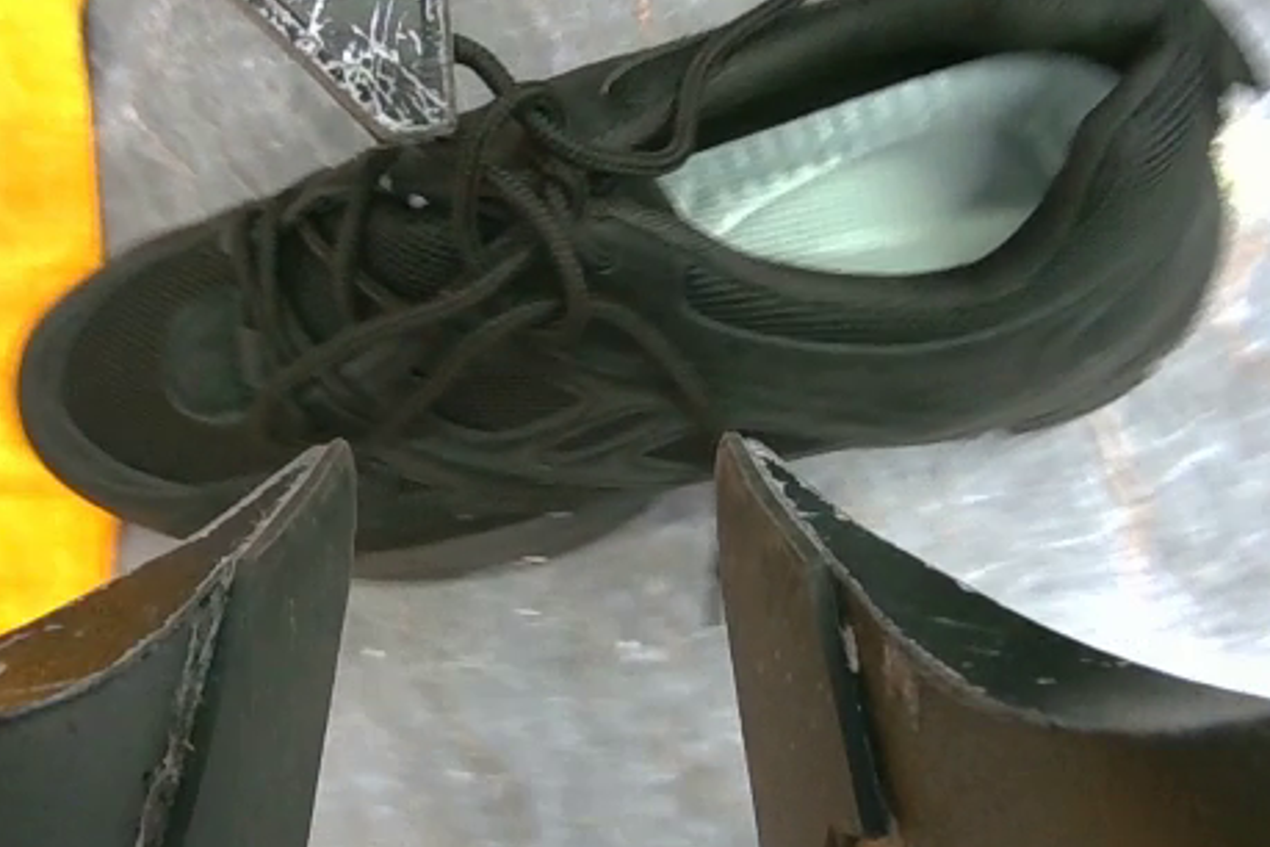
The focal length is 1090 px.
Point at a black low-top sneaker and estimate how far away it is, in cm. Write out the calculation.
Pixel: (914, 211)
Opposite edges: (593, 63), (697, 477)
Apparent size = √((697 − 593)² + (477 − 63)²) = 427 px
Actual size ≈ 8.7 cm
Depth = focal length × actual size / apparent size = 1090 × 8.7 / 427 = 22.2 cm
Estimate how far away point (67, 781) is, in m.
0.061
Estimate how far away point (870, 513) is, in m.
0.270
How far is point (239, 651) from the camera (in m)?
0.093
